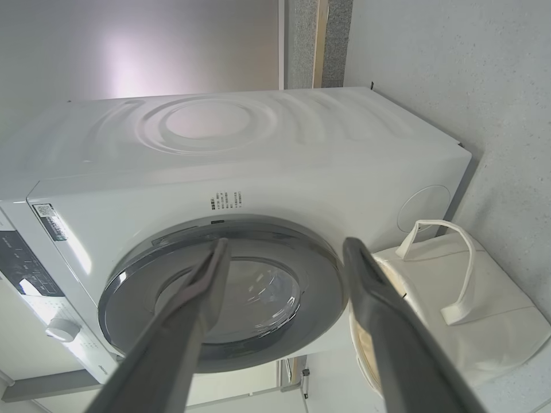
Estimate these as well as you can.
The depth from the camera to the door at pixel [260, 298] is 0.66 metres.
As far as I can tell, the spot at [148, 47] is 1.08 metres from the camera.
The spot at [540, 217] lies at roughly 0.40 metres from the camera.
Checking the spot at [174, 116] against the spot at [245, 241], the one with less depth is the spot at [245, 241].
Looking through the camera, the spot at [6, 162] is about 0.46 metres away.
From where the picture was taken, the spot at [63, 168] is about 0.44 metres away.
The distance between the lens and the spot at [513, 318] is 0.39 metres.
